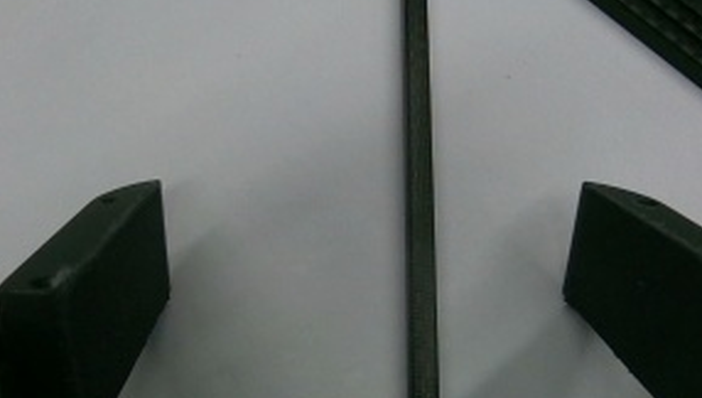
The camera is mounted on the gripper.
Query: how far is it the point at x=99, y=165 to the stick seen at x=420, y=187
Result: About 6.9cm
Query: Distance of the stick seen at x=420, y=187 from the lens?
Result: About 11.0cm
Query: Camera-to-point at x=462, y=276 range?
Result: About 10.7cm
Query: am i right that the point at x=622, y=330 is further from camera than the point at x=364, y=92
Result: No
